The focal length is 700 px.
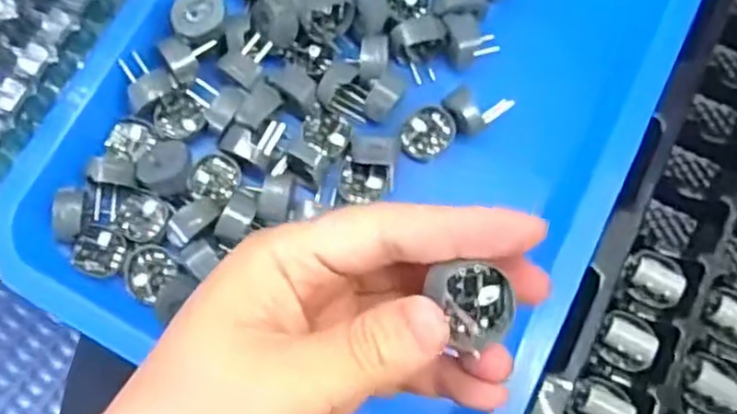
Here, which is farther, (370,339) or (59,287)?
(59,287)

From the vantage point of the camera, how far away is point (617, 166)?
13.49 inches

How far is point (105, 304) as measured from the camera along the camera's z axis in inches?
12.99

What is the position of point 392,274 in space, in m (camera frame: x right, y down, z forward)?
(0.007, 0.023, 0.249)

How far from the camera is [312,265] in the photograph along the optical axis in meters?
0.226

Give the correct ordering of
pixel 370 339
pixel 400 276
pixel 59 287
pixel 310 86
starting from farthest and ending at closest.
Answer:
pixel 310 86 → pixel 59 287 → pixel 400 276 → pixel 370 339

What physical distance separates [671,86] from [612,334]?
0.406ft

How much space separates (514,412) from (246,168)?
0.167m

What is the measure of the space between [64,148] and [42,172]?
16 mm

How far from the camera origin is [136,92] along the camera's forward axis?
34.4cm

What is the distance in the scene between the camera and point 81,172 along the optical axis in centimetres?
34.7

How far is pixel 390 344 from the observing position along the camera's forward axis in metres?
0.208

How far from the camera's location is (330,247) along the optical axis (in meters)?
0.225

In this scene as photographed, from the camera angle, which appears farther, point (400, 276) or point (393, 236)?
point (400, 276)

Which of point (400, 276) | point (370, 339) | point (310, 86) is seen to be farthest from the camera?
point (310, 86)

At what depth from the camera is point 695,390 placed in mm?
332

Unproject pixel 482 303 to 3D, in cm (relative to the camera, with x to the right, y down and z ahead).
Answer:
(3.4, 2.9, 22.4)

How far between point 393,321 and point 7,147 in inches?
8.95

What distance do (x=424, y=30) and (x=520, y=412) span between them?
191mm

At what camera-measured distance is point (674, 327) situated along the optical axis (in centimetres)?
33.4

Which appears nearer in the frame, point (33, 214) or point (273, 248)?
point (273, 248)

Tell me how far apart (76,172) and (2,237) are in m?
0.048

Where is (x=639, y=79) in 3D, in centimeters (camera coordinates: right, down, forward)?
(13.1, -6.4, 35.3)
